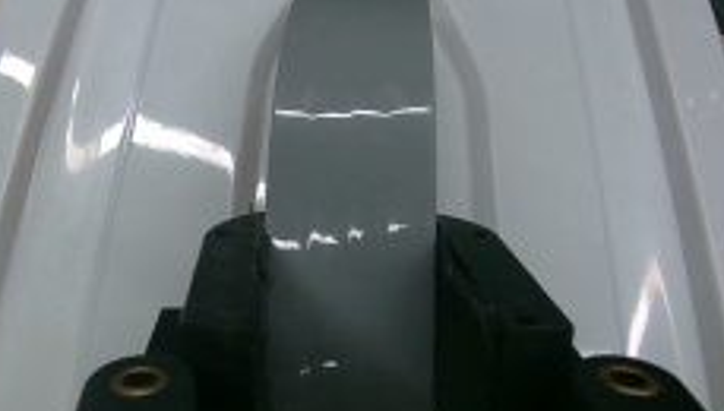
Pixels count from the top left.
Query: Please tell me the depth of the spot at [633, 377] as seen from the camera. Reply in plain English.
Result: 2.9 inches or so.
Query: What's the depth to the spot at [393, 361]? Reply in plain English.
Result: 3.6 inches.
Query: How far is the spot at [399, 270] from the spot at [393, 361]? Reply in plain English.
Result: 0.5 inches
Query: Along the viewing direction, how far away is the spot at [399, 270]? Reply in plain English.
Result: Depth: 3.6 inches.
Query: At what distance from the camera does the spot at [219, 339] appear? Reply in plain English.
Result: About 2.8 inches from the camera.
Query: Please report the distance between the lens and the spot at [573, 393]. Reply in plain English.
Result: Approximately 2.8 inches.
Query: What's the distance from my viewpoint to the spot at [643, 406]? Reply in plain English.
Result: 2.7 inches from the camera.
